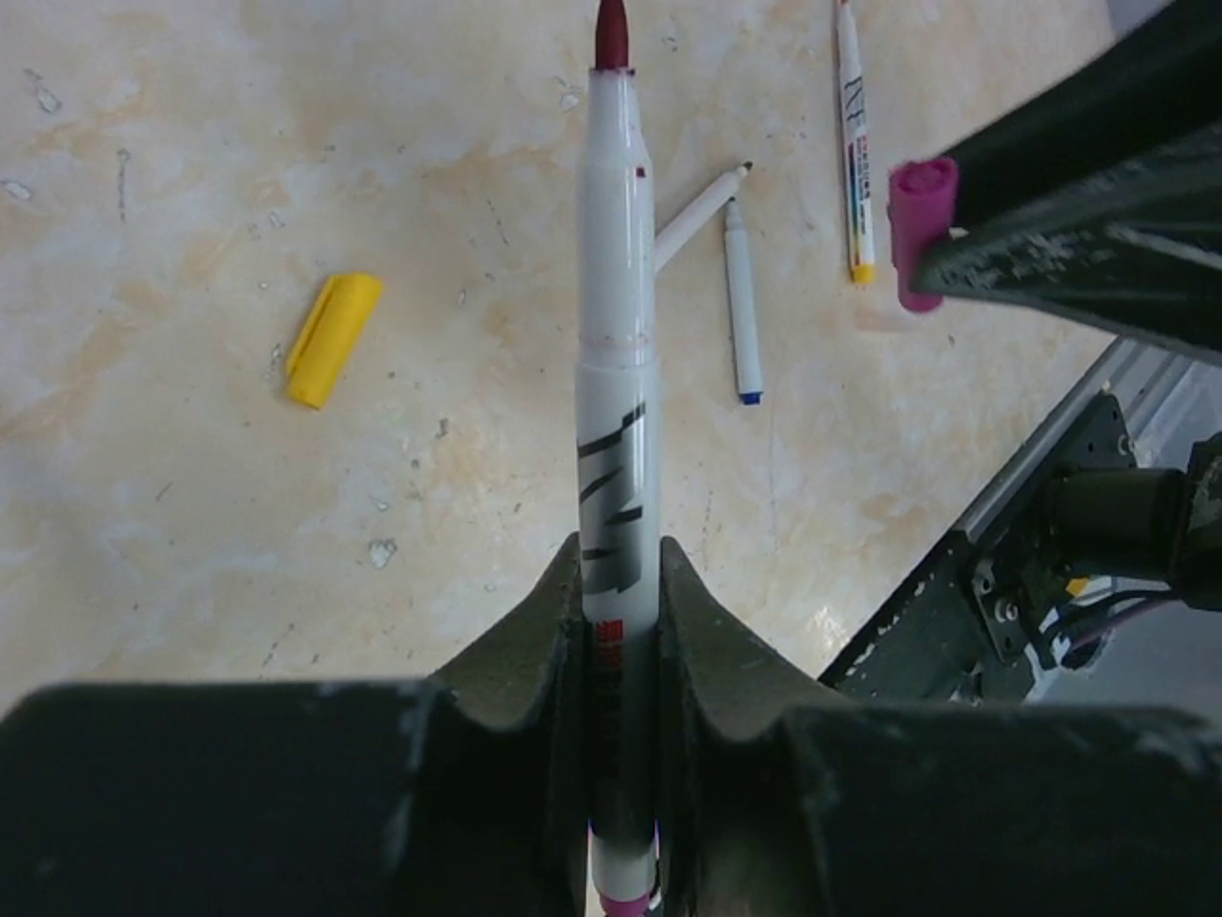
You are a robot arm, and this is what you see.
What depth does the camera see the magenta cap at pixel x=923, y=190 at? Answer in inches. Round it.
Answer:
6 in.
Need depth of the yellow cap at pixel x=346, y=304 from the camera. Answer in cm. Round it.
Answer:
21 cm.
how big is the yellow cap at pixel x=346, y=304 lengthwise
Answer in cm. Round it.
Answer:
4 cm.
